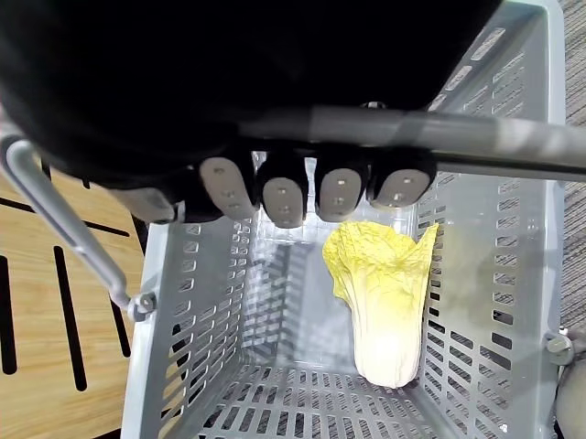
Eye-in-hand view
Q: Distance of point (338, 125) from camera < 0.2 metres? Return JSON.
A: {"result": true}
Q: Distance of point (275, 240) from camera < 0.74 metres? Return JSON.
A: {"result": true}
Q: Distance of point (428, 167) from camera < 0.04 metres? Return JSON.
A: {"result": false}
